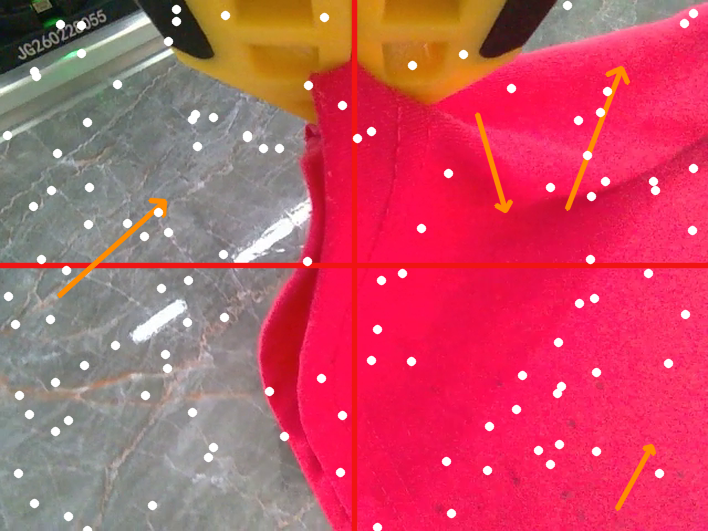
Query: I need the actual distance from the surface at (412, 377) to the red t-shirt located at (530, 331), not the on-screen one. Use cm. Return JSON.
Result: {"answer_cm": 4.9}
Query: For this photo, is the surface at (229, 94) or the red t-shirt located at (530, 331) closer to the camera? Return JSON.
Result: {"answer": "red t-shirt located at (530, 331)"}
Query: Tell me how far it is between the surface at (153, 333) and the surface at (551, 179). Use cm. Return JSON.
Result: {"answer_cm": 16.3}
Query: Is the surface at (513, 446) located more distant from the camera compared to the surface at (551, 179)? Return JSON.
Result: {"answer": false}
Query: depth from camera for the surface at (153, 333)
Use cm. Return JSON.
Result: {"answer_cm": 15.5}
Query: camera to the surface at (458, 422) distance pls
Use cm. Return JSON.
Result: {"answer_cm": 14.8}
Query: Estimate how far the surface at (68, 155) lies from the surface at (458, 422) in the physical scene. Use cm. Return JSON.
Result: {"answer_cm": 19.0}
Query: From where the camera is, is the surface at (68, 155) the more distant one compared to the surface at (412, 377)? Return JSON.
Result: {"answer": true}
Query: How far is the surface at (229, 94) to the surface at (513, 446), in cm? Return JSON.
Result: {"answer_cm": 18.8}
